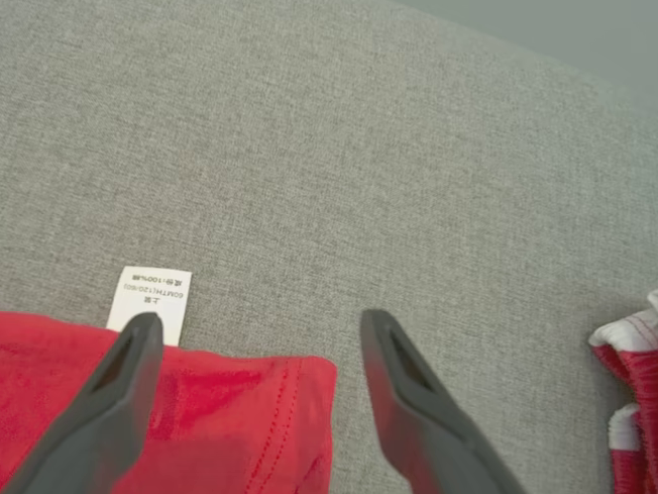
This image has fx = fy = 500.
In this image, the depth of the jersey hem at (304, 428) is roughly 16.0 centimetres.
The estimated distance from the spot at (108, 465) to the jersey hem at (304, 428) is 9.8 centimetres.
The range offset of the spot at (364, 96) beyond the spot at (345, 226) is 3.7 centimetres.
In the depth comparison of the spot at (614, 335) and the spot at (108, 465), the closer one is the spot at (108, 465).
In camera coordinates, the spot at (134, 277) has a depth of 17.4 centimetres.
The camera is separated from the spot at (532, 479) by 20.5 centimetres.
Seen from the camera, the spot at (612, 474) lies at a depth of 21.9 centimetres.
